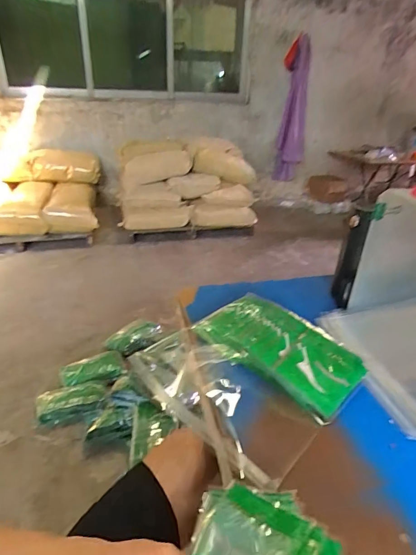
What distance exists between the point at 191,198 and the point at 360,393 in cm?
230.1

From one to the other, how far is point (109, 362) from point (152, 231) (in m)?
1.446

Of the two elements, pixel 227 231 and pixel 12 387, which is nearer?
pixel 12 387

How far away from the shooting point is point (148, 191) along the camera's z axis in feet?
8.788

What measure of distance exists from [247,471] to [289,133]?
2.686 meters

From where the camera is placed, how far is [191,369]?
25.70 inches

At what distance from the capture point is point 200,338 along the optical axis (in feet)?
2.215

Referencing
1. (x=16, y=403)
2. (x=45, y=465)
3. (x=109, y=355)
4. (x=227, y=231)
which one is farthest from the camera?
(x=227, y=231)

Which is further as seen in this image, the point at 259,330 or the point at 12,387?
the point at 12,387

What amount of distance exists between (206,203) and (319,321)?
2.106 m

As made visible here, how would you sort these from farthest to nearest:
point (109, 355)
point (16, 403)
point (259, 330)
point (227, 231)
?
point (227, 231)
point (109, 355)
point (16, 403)
point (259, 330)

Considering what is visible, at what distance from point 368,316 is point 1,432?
137.5 cm

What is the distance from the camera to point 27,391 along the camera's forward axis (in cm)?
151.6

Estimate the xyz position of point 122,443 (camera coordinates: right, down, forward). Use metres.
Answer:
(-0.306, 0.594, 1.295)

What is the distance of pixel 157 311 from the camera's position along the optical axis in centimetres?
201.5

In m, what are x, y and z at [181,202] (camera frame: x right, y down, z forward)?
(-0.204, -0.572, 2.738)

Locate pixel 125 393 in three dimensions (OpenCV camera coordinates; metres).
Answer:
(-0.322, 0.451, 1.406)

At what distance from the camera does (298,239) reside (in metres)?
2.665

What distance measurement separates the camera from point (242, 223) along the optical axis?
2.758 meters

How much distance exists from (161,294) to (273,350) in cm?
167.8

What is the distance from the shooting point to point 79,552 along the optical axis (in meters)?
0.363

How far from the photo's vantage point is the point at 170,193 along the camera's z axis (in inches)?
106.26

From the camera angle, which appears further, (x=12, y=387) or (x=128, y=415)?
(x=12, y=387)
